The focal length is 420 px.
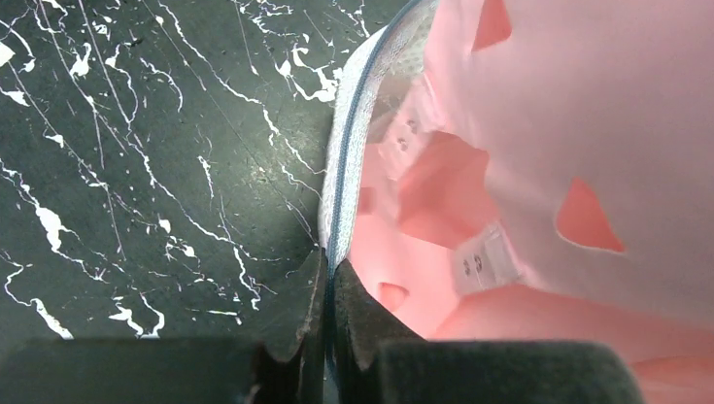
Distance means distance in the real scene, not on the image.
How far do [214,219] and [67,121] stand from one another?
10.6 cm

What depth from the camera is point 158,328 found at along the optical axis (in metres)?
0.255

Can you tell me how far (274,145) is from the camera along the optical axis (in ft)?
0.873

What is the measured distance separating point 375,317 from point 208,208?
19.9 cm

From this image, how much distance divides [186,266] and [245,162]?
7.5 cm

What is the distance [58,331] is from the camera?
24.6 centimetres

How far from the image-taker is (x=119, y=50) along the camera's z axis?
251 mm

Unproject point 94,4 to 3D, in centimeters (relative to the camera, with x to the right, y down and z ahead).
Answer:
(-16.0, -12.1, 24.8)

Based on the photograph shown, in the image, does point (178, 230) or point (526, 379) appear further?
point (178, 230)

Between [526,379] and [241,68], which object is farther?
[241,68]

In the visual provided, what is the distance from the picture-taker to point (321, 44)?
0.887ft

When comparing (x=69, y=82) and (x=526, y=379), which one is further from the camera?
(x=69, y=82)

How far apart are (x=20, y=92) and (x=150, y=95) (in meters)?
0.076

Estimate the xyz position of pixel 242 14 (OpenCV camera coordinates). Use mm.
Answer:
(-72, -118, 262)

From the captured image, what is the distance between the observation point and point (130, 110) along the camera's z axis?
252 mm

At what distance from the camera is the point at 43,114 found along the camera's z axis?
0.244 metres

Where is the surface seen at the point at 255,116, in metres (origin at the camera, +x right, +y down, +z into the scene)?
(-0.065, -0.054, 0.264)

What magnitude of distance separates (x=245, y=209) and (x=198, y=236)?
34 millimetres

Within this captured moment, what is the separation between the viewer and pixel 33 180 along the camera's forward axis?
0.243 m

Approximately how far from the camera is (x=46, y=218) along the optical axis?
0.802 ft
